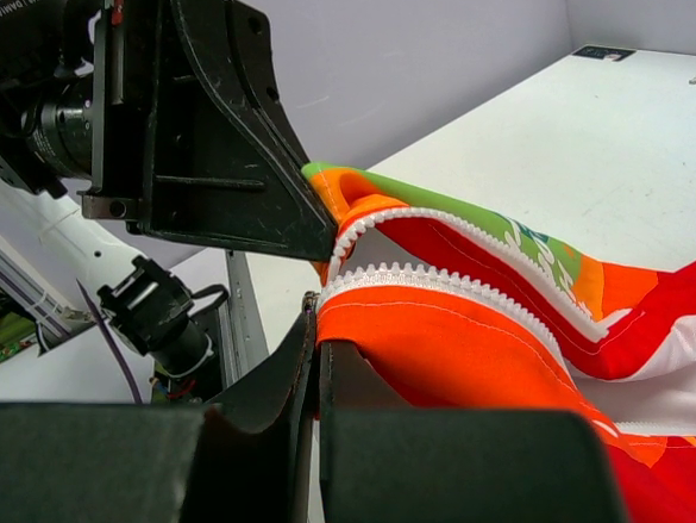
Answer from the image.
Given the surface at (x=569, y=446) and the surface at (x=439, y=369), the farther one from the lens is the surface at (x=439, y=369).
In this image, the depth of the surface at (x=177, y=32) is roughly 18 cm.
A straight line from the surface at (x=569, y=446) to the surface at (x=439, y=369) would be 9 cm long.
